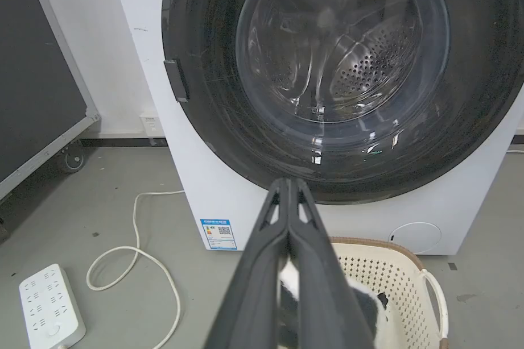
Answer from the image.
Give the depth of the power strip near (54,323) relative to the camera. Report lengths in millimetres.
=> 552 millimetres
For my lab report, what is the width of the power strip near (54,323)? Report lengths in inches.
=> 4.2 inches
